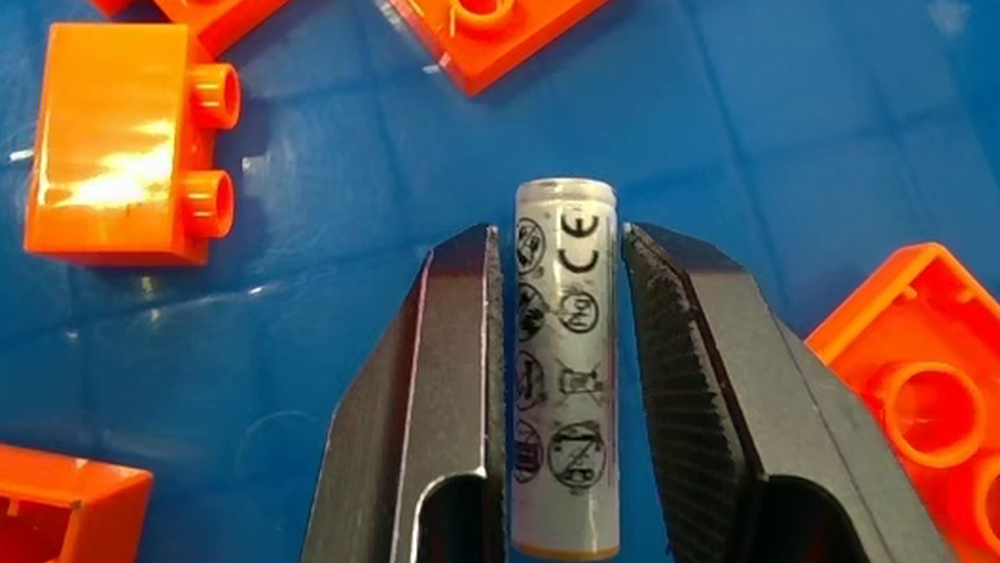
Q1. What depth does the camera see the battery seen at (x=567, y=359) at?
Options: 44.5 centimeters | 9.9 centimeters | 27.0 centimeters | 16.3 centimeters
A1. 9.9 centimeters

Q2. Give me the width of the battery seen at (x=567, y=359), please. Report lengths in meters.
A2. 0.013 meters

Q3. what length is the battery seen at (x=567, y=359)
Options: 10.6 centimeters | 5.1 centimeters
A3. 5.1 centimeters

